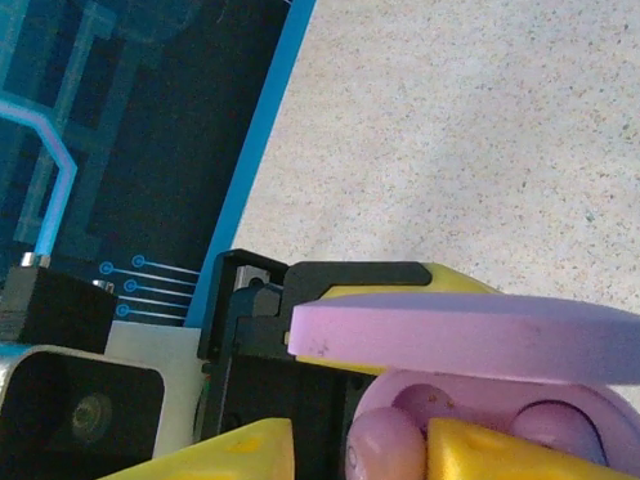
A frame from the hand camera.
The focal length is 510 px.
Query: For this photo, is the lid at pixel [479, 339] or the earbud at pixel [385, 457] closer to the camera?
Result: lid
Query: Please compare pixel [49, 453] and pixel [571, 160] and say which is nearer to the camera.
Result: pixel [49, 453]
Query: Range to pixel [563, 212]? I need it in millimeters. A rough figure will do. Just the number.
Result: 386
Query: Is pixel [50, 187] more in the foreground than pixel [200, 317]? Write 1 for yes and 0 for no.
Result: 1
